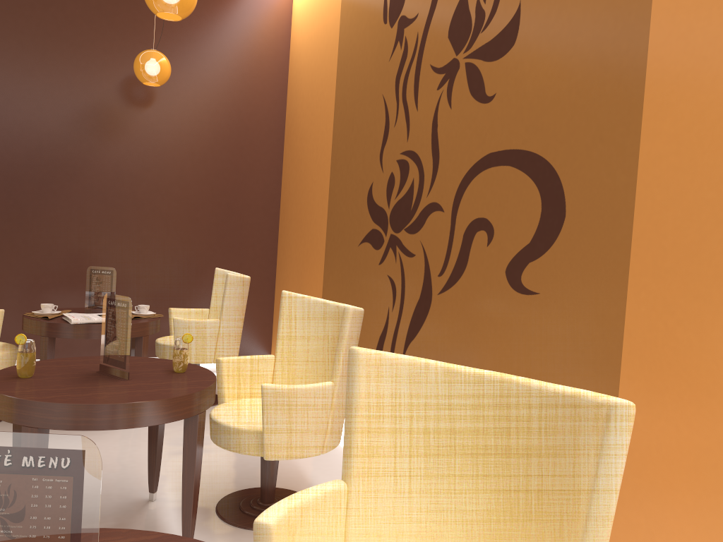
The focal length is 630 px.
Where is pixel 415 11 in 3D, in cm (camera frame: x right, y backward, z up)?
(31, -356, 148)

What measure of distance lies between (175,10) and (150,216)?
8.77 ft

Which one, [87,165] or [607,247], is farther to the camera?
[87,165]

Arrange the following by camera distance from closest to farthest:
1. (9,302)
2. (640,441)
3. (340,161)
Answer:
(640,441) → (340,161) → (9,302)

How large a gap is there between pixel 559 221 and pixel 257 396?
5.83ft

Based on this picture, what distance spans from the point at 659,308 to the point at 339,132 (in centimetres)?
322

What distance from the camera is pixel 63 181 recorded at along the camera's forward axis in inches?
215

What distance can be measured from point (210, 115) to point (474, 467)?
5093 millimetres

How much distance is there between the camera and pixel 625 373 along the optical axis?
6.53 feet

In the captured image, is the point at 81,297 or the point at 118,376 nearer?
the point at 118,376

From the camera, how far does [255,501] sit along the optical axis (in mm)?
2993

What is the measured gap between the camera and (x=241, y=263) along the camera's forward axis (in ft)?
20.2

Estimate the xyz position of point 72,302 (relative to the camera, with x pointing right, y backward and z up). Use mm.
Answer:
(-2570, -5566, -279)

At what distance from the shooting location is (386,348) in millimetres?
3712

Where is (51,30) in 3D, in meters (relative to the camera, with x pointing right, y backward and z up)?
(-2.64, -5.34, 2.05)

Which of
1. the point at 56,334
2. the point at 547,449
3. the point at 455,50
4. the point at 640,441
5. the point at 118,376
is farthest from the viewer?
the point at 56,334

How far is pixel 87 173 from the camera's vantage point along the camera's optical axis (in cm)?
555

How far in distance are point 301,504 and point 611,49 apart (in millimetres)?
1752

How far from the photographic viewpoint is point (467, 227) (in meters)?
2.92

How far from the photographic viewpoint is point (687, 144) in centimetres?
182

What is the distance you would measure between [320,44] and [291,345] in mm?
3029

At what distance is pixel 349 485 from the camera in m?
1.61
